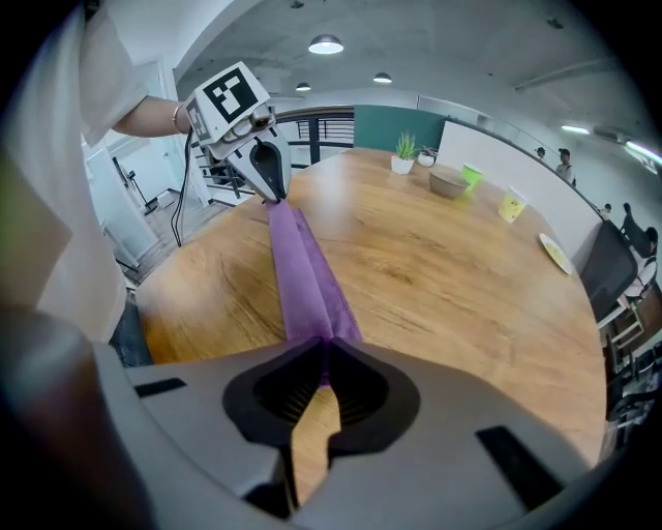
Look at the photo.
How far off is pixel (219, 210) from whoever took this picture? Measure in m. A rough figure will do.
1.94 m.
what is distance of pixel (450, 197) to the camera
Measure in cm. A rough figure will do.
32 cm.
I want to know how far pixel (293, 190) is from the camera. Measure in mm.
357 mm.
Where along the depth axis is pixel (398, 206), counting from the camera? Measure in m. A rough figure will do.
0.30 m.
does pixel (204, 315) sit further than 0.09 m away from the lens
Yes.
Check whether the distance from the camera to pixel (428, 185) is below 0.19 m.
No.
